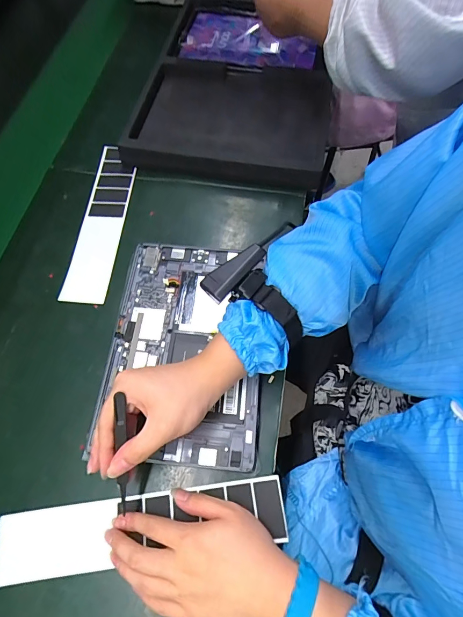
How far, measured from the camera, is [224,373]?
319mm

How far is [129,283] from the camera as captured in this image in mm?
435

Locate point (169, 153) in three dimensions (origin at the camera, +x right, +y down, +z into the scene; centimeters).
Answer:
(-8.7, -21.7, 49.3)

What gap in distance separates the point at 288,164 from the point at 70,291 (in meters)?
0.33

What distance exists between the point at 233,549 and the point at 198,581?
3.7 cm

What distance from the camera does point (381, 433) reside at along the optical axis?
0.30 meters

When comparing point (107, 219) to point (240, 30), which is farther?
point (240, 30)

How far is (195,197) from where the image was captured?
512mm

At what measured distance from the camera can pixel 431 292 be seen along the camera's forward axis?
10.39 inches

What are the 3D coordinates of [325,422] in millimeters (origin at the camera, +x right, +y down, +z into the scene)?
(135, 165, 507)

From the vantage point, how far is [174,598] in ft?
0.96

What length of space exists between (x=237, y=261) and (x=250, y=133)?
0.29m

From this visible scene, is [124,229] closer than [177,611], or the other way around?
[177,611]

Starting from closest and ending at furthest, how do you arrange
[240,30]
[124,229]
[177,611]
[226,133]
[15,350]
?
1. [177,611]
2. [15,350]
3. [124,229]
4. [226,133]
5. [240,30]

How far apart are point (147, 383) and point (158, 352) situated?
0.315 feet

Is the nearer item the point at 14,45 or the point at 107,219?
the point at 107,219

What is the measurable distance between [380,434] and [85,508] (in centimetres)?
28.7

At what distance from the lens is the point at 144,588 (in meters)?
0.30

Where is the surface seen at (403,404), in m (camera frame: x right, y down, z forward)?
(0.153, 0.085, 0.313)

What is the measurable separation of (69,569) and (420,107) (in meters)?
0.66

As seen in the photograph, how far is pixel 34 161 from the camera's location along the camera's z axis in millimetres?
580

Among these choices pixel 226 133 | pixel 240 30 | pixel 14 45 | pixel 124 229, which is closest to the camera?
pixel 124 229

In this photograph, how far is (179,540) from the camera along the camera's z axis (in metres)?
0.30
